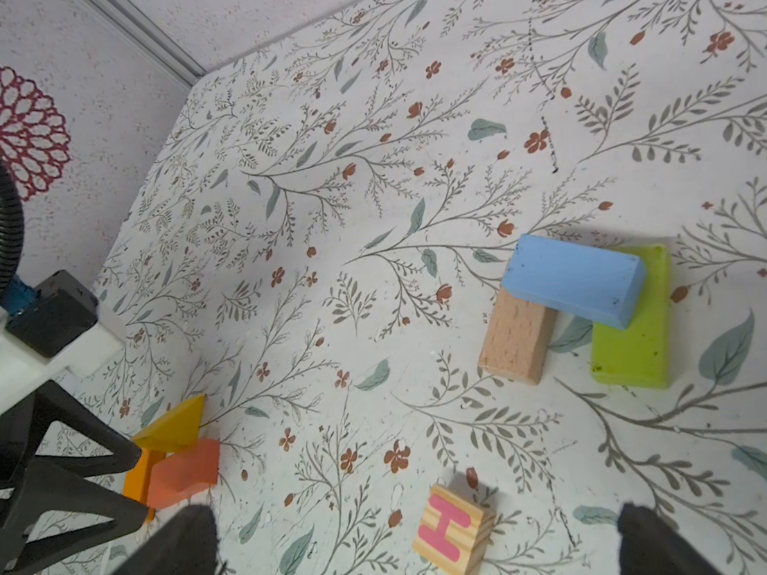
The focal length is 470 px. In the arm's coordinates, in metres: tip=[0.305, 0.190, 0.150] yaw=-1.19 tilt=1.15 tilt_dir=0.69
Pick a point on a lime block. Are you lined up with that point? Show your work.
Lime block: pixel (636, 332)
Where the gripper would land if lowered straight down: (604, 563)
Gap right in the picture ≈ 0.036 m
Gap up in the picture ≈ 0.080 m
Picture right, in the arm's axes = (cos(yaw), sin(yaw)) = (cos(-1.19), sin(-1.19)) = (0.372, -0.928)
Picture up, in the arm's axes = (-sin(yaw), cos(yaw)) = (0.928, 0.372)
Move = gap right * picture right + gap up * picture up = 0.036 * (0.372, -0.928) + 0.080 * (0.928, 0.372) = (0.088, -0.004) m
New position = tip + move = (0.305, 0.190) + (0.088, -0.004) = (0.393, 0.186) m
Length of the move = sqrt(0.088^2 + (-0.004)^2) = 0.088 m
Lined up (within 0.02 m)? 0.088 >= 0.02, so no
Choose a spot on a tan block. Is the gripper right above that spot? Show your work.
Tan block: pixel (517, 336)
Where the gripper would land if lowered straight down: (604, 563)
Gap right in the picture ≈ -0.017 m
Gap up in the picture ≈ 0.094 m
Picture right, in the arm's axes = (cos(yaw), sin(yaw)) = (cos(-1.19), sin(-1.19)) = (0.372, -0.928)
Picture up, in the arm's axes = (-sin(yaw), cos(yaw)) = (0.928, 0.372)
Move = gap right * picture right + gap up * picture up = -0.017 * (0.372, -0.928) + 0.094 * (0.928, 0.372) = (0.081, 0.051) m
New position = tip + move = (0.305, 0.190) + (0.081, 0.051) = (0.386, 0.241) m
Length of the move = sqrt(0.081^2 + 0.051^2) = 0.096 m
Lined up (within 0.02 m)? 0.096 >= 0.02, so no
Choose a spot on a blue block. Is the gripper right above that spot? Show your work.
Blue block: pixel (574, 282)
Where the gripper would land if lowered straight down: (604, 563)
Gap right in the picture ≈ 0.019 m, after correcting for the viewing angle (in raw pixels, the point is left of the landing spot)
Gap up in the picture ≈ 0.103 m
Picture right, in the arm's axes = (cos(yaw), sin(yaw)) = (cos(-1.19), sin(-1.19)) = (0.372, -0.928)
Picture up, in the arm's axes = (-sin(yaw), cos(yaw)) = (0.928, 0.372)
Move = gap right * picture right + gap up * picture up = 0.019 * (0.372, -0.928) + 0.103 * (0.928, 0.372) = (0.103, 0.021) m
New position = tip + move = (0.305, 0.190) + (0.103, 0.021) = (0.408, 0.211) m
Length of the move = sqrt(0.103^2 + 0.021^2) = 0.105 m
Lined up (within 0.02 m)? 0.105 >= 0.02, so no
